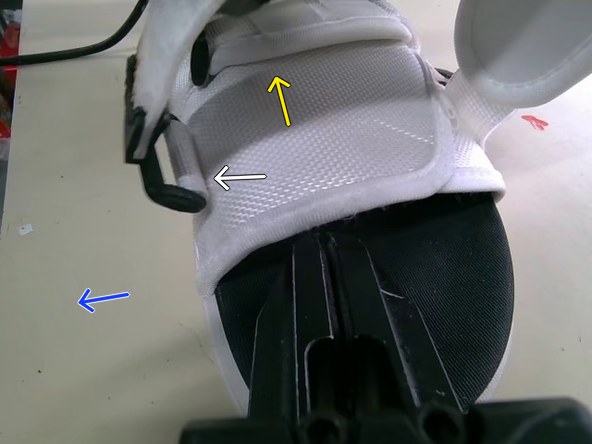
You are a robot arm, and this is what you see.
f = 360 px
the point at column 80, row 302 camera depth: 121 mm
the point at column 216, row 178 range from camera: 95 mm
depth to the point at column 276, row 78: 105 mm
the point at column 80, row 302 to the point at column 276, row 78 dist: 97 mm
